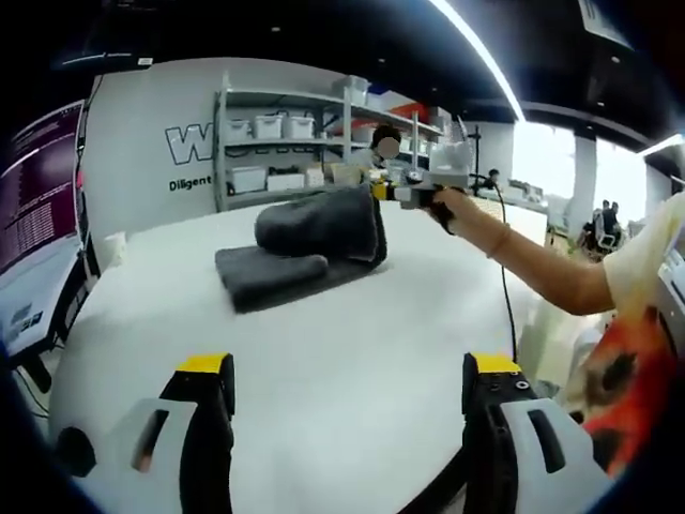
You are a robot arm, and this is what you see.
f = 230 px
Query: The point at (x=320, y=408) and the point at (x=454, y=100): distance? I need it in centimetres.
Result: approx. 568.3 cm
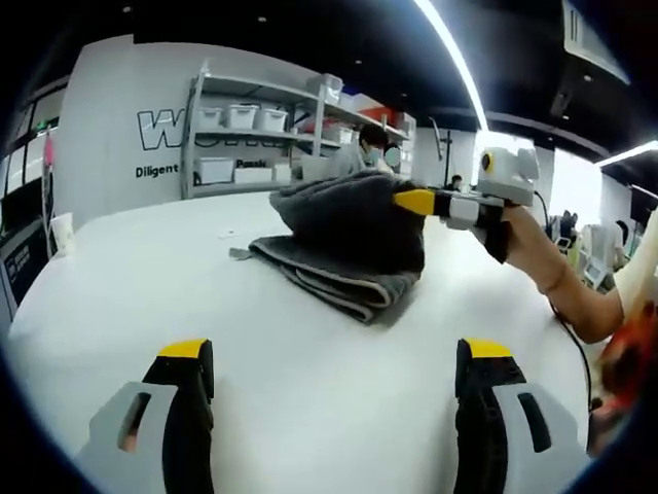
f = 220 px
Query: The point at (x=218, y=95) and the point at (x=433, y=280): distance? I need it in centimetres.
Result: approx. 279.7 cm
